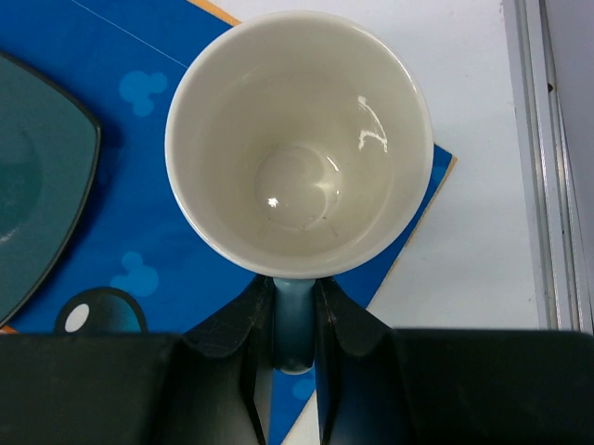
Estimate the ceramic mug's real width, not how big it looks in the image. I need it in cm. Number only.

7.9

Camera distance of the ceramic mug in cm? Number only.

15.7

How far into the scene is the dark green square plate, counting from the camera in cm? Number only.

25.1

